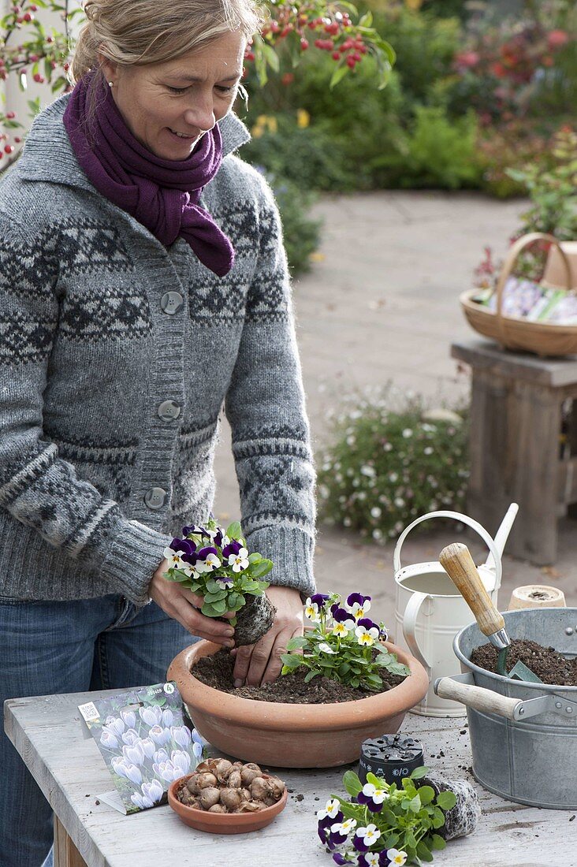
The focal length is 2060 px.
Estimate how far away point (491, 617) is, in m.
2.506
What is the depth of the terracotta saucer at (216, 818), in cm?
236.1
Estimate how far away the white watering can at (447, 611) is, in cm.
273.6
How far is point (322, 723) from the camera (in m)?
2.474
